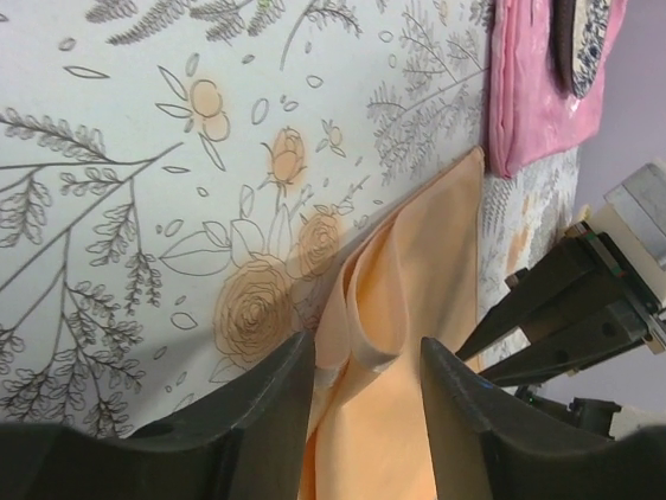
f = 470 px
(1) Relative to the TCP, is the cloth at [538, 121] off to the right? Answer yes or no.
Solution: Yes
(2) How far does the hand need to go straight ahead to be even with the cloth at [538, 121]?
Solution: 0.302 m
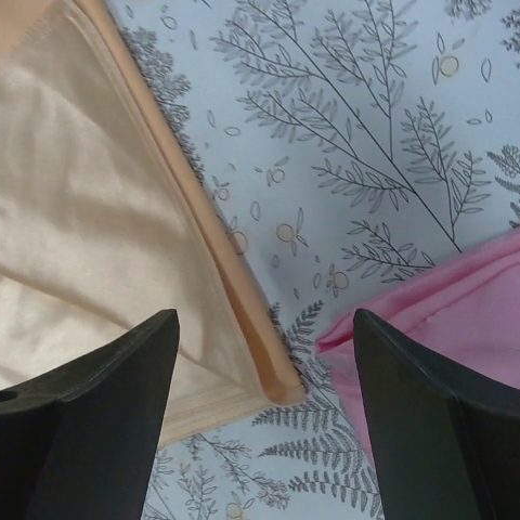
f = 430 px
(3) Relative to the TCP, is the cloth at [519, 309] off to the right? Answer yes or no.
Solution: Yes
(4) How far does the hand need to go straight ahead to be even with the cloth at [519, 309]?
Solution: 0.012 m
